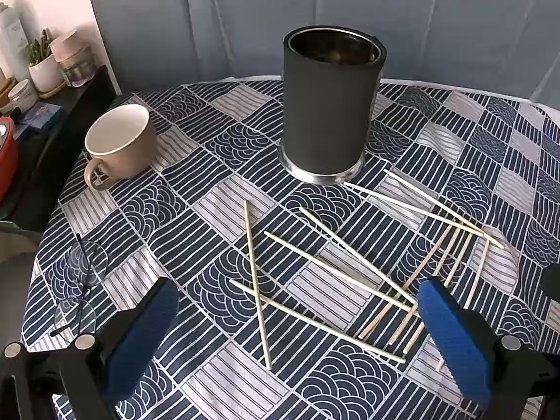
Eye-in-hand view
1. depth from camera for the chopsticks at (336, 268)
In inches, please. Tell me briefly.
Along the camera's viewing axis, the chopsticks at (336, 268) is 12.0 in out.
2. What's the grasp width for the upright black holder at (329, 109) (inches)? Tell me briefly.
Side to side, the width of the upright black holder at (329, 109) is about 3.9 in.
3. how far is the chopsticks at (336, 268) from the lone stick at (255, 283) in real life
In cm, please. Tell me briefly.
Between the lone stick at (255, 283) and the chopsticks at (336, 268), the distance is 8.6 cm.
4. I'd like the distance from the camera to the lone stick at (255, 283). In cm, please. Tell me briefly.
The lone stick at (255, 283) is at a depth of 28.5 cm.
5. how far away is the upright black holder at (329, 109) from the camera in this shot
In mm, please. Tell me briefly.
The range from the camera to the upright black holder at (329, 109) is 289 mm.
